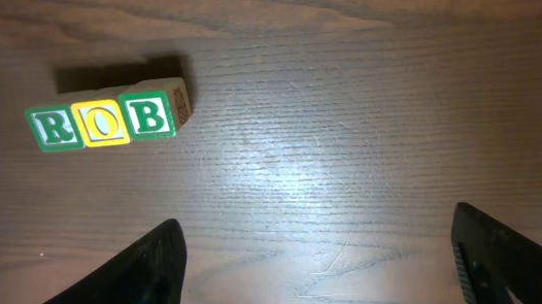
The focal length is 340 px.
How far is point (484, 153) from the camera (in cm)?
23.8
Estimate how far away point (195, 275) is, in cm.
28.9
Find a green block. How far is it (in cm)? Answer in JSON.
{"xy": [49, 119], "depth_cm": 20.3}
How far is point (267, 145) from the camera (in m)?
0.240
